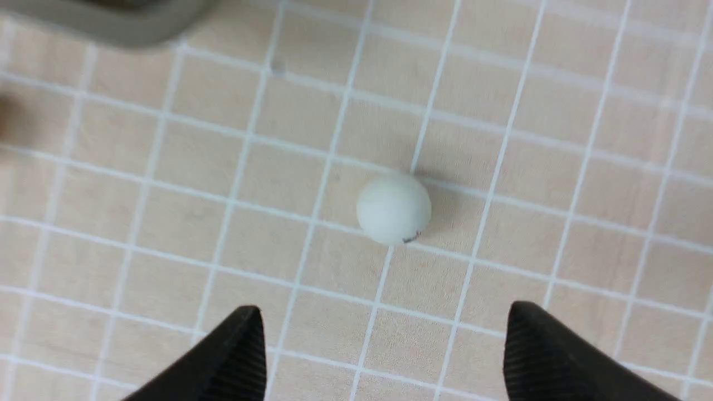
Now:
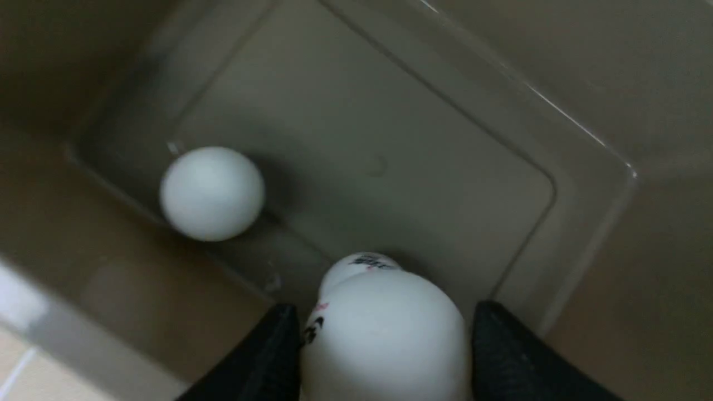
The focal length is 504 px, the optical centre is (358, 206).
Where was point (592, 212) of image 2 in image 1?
out of view
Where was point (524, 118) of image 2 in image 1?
out of view
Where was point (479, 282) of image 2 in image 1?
out of view
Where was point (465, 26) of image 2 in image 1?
out of view
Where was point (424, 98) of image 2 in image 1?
out of view
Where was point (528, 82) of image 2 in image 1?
out of view
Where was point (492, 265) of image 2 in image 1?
out of view
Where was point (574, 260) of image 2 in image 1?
out of view
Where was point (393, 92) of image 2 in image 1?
out of view
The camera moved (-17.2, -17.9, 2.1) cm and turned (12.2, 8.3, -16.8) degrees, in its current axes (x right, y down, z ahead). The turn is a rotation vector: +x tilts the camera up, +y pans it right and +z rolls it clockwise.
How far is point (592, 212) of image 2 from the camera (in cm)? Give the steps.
In image 1: out of view, so can't triangulate
Depth ≈ 28.1 cm
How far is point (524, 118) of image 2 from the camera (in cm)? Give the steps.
In image 1: out of view, so can't triangulate
Depth ≈ 27.8 cm
